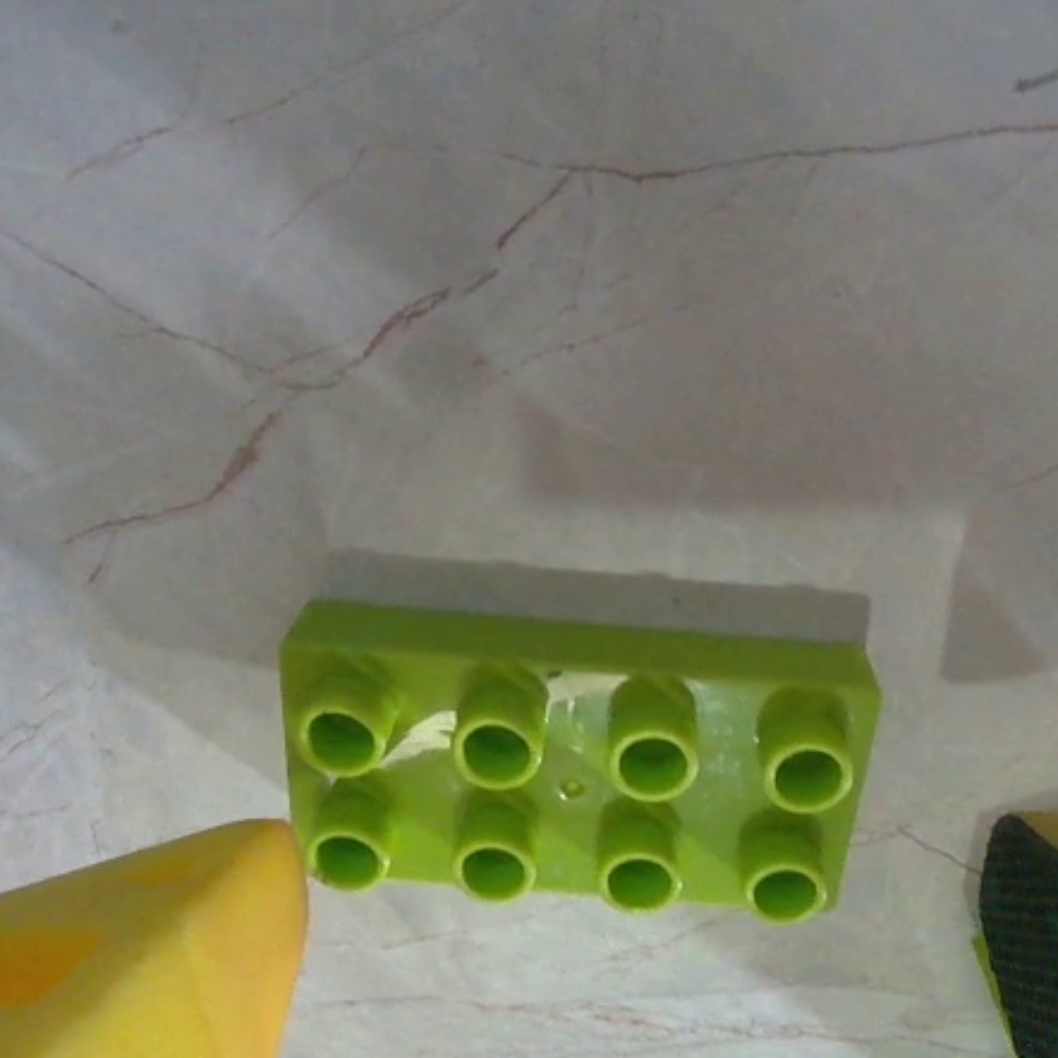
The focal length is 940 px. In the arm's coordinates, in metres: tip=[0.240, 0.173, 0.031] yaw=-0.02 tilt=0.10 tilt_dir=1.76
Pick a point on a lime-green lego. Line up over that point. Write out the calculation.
Lime-green lego: at (501, 759)
Going straight down, the gripper lands at: (646, 816)
Gap right in the picture ≈ -0.015 m
Gap up in the picture ≈ 0.007 m
Picture right, in the arm's axes = (cos(yaw), sin(yaw)) = (cos(-0.02), sin(-0.02)) = (1.000, -0.020)
Picture up, in the arm's axes = (-sin(yaw), cos(yaw)) = (0.020, 1.000)
Move = gap right × picture right + gap up × picture up = -0.015 × (1.000, -0.020) + 0.007 × (0.020, 1.000) = (-0.015, 0.007) m
Target = tip + move = (0.240, 0.173) + (-0.015, 0.007) = (0.225, 0.180) m
Length of the move = √((-0.015)² + 0.007²) = 0.017 m
Lined up before moving (within 0.02 m)? 0.017 < 0.02, so yes
